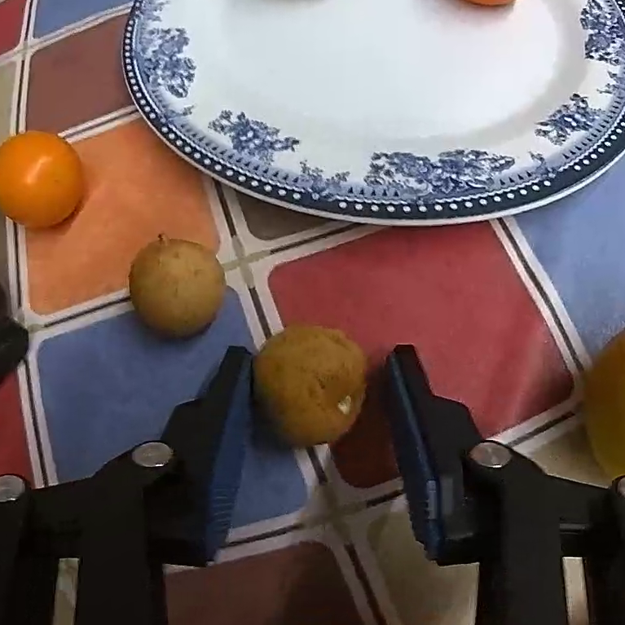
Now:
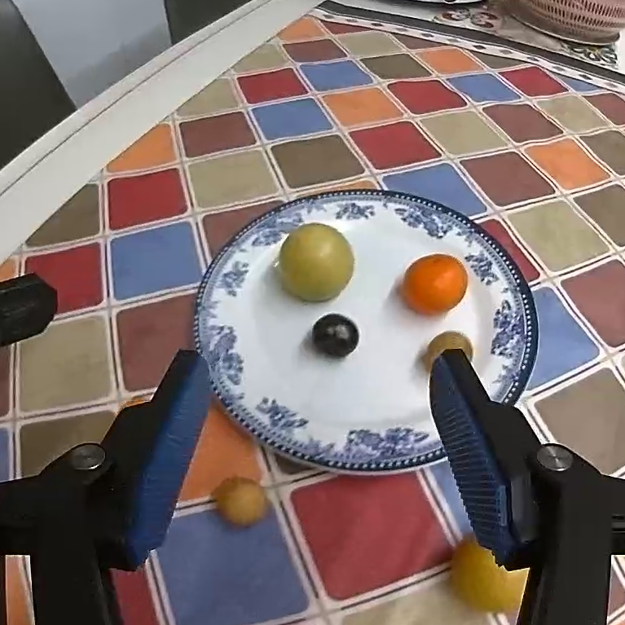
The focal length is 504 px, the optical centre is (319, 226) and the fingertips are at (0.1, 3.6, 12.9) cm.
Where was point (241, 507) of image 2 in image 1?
[181, 303]
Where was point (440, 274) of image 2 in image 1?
out of view
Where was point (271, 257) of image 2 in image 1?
out of view
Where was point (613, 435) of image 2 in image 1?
out of view
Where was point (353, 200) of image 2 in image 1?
out of view
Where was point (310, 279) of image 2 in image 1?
out of view
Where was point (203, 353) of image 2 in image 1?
[135, 61]
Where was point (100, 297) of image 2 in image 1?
[17, 41]
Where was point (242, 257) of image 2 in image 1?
out of view
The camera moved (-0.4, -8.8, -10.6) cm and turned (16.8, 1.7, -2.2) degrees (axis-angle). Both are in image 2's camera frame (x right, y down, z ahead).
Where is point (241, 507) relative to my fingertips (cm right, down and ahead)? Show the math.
Same point in image 1: (181, 303)
Lens distortion: large, but it mostly cancels out here
Corrected for the turn = (181, 303) rotated by (-16.8, -1.7, 2.2) degrees = (145, 461)
Disparity in x = 145 - 241 = -96 px
Pixels from centre = 145 - 319 = -174 px
Depth = (focal length * move right - pixels from centre * move ahead) / disparity = (504 * (-0.4) - (-174) * (-10.6)) / (-96) = (-201.6 - 1844.4) / (-96) = -2046 / (-96) = 21.3 cm
Right of the camera: about -3.7 cm
Down from the camera: about 13.6 cm
From the fingertips = (right, down, depth) - fingertips = (-3.7, 13.6, 21.3) - (0.1, 3.6, 12.9) = (-3.8, 10.0, 8.4) cm
Is that point where the fingertips would close? no
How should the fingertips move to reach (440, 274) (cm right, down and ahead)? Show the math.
Same point in image 1: out of view, so can't triangulate
Depth: about 30.5 cm
Right of the camera: about 7.5 cm
Down from the camera: about 3.0 cm
From the fingertips = (right, down, depth) - fingertips = (7.5, 3.0, 30.5) - (0.1, 3.6, 12.9) = (7.4, -0.6, 17.6) cm
Is that point where the fingertips would close? no
